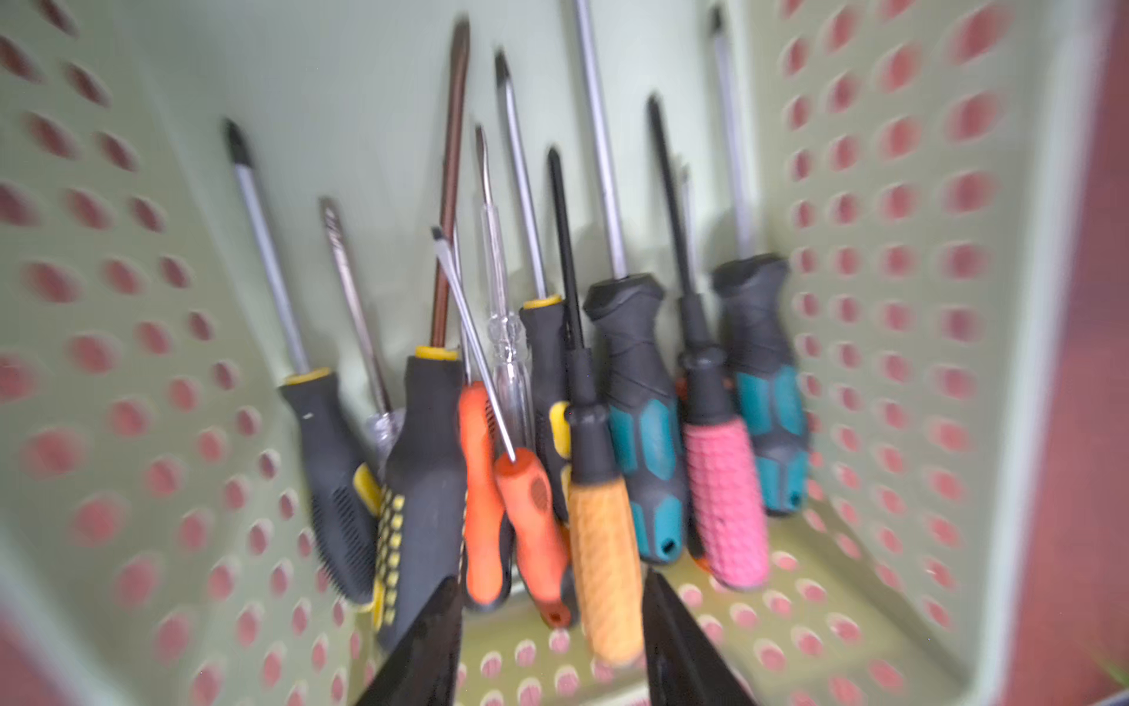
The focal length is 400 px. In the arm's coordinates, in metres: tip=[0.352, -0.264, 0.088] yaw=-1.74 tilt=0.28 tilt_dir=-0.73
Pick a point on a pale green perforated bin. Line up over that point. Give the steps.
Pale green perforated bin: at (915, 111)
Going straight down, the gripper lands at: (538, 474)
Error right in the picture ≈ 0.092 m
Error up in the picture ≈ 0.104 m
Picture right, in the arm's axes = (cos(yaw), sin(yaw)) = (cos(-1.74), sin(-1.74)) = (-0.168, -0.986)
Picture up, in the arm's axes = (-sin(yaw), cos(yaw)) = (0.986, -0.168)
Move = error right * picture right + error up * picture up = 0.092 * (-0.168, -0.986) + 0.104 * (0.986, -0.168) = (0.087, -0.108) m
Goal = tip + move = (0.352, -0.264) + (0.087, -0.108) = (0.439, -0.372) m
Distance to move = sqrt(0.087^2 + (-0.108)^2) = 0.139 m
Lined up before moving (within 0.02 m)? 0.139 >= 0.02, so no
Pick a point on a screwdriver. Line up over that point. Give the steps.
Screwdriver: at (621, 305)
Going straight down, the gripper lands at: (538, 474)
Error right in the picture ≈ 0.029 m
Error up in the picture ≈ 0.056 m
Picture right, in the arm's axes = (cos(yaw), sin(yaw)) = (cos(-1.74), sin(-1.74)) = (-0.168, -0.986)
Picture up, in the arm's axes = (-sin(yaw), cos(yaw)) = (0.986, -0.168)
Move = error right * picture right + error up * picture up = 0.029 * (-0.168, -0.986) + 0.056 * (0.986, -0.168) = (0.050, -0.038) m
Goal = tip + move = (0.352, -0.264) + (0.050, -0.038) = (0.402, -0.302) m
Distance to move = sqrt(0.050^2 + (-0.038)^2) = 0.063 m
Lined up before moving (within 0.02 m)? 0.063 >= 0.02, so no
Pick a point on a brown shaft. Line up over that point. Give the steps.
Brown shaft: at (460, 42)
Going straight down, the gripper lands at: (538, 474)
Error right in the picture ≈ -0.021 m
Error up in the picture ≈ 0.133 m
Picture right, in the arm's axes = (cos(yaw), sin(yaw)) = (cos(-1.74), sin(-1.74)) = (-0.168, -0.986)
Picture up, in the arm's axes = (-sin(yaw), cos(yaw)) = (0.986, -0.168)
Move = error right * picture right + error up * picture up = -0.021 * (-0.168, -0.986) + 0.133 * (0.986, -0.168) = (0.135, -0.002) m
Goal = tip + move = (0.352, -0.264) + (0.135, -0.002) = (0.487, -0.266) m
Distance to move = sqrt(0.135^2 + (-0.002)^2) = 0.135 m
Lined up before moving (within 0.02 m)? 0.135 >= 0.02, so no
